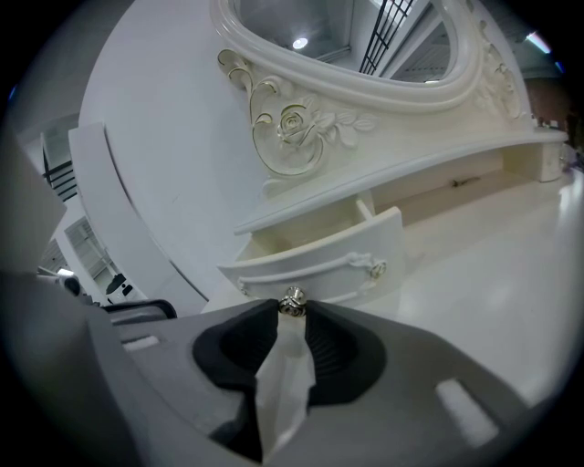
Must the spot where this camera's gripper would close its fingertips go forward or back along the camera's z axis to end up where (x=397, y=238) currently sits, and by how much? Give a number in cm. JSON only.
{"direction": "back", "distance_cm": 1.8}

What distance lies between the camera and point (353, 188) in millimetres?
112

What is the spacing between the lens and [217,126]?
0.252 meters

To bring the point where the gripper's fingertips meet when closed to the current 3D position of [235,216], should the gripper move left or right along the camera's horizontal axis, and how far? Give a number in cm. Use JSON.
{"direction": "left", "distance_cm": 15.3}

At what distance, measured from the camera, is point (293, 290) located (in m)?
0.110

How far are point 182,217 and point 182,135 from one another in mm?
291

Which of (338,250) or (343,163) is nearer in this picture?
(338,250)

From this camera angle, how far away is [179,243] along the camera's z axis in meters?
0.530

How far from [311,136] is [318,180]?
73 mm

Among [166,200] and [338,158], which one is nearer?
[338,158]

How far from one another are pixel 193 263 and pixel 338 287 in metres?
0.714

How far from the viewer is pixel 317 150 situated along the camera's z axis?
209 millimetres

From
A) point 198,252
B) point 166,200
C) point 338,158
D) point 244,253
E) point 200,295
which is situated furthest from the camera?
point 200,295

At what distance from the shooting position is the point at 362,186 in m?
0.110

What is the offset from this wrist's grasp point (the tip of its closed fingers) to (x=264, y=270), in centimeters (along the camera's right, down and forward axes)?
(-1.7, -2.2, 0.6)

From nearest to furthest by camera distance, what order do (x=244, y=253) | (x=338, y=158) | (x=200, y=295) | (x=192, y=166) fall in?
(x=244, y=253), (x=338, y=158), (x=192, y=166), (x=200, y=295)

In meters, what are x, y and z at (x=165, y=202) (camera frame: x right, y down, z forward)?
(-0.500, -0.124, 0.420)

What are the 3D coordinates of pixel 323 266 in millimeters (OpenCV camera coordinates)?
(23, 25, 100)

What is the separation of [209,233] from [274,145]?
369 mm

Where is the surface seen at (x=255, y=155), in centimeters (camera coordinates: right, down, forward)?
(-8.0, -17.1, 27.2)

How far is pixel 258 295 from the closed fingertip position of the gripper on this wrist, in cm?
3.4

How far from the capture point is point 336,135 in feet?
0.627

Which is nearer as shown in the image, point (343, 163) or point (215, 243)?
point (343, 163)

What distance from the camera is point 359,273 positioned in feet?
0.320

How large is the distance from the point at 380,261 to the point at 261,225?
124 millimetres

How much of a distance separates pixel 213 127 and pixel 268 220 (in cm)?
31.1

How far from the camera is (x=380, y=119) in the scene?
0.158 metres
